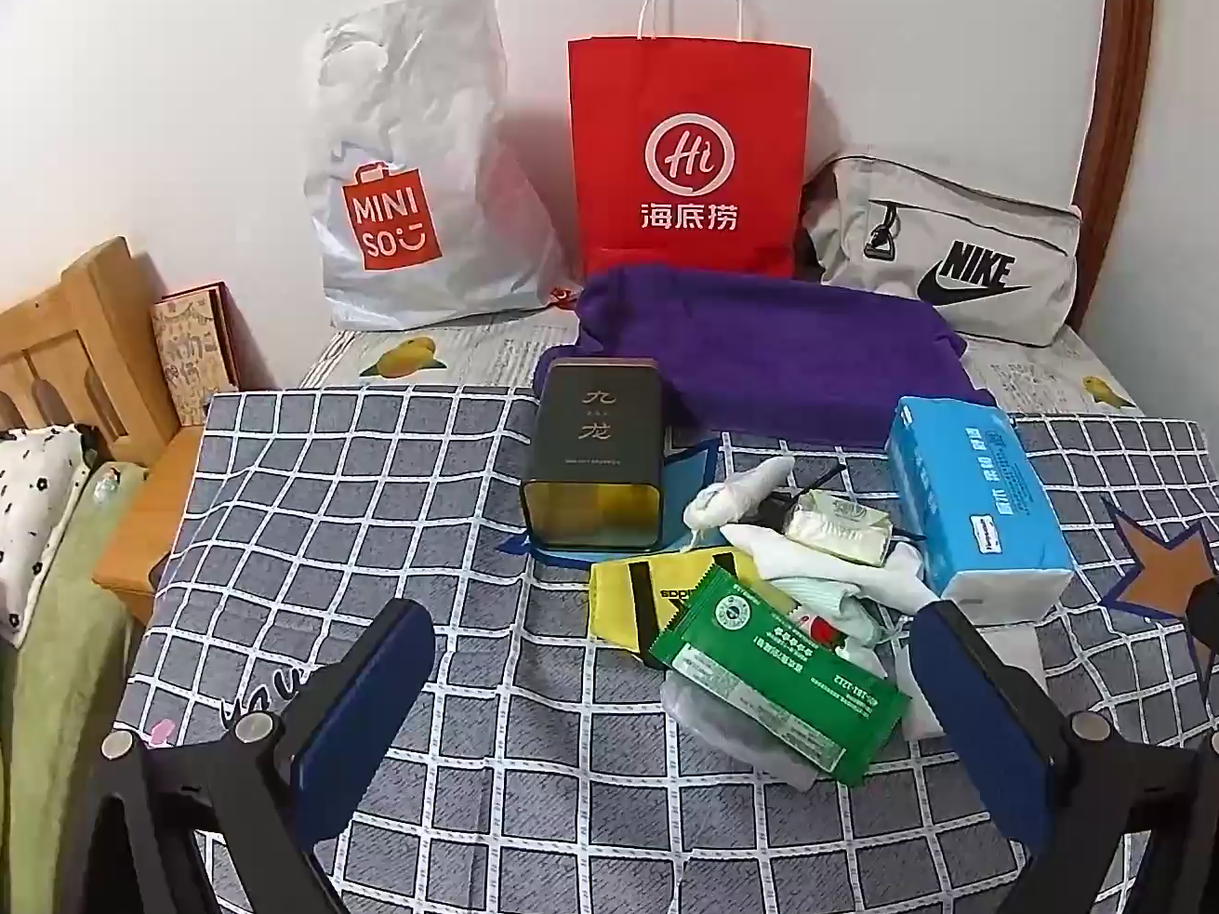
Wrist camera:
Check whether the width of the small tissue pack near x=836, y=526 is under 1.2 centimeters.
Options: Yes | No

No

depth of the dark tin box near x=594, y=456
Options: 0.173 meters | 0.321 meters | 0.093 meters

0.321 meters

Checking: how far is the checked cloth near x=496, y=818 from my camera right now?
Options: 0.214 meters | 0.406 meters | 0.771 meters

0.214 meters

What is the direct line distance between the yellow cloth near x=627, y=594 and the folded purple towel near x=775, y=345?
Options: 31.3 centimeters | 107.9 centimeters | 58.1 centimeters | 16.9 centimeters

31.3 centimeters

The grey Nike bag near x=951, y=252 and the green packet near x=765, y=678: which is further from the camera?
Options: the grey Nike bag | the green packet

the grey Nike bag

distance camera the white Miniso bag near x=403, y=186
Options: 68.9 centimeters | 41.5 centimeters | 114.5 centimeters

41.5 centimeters

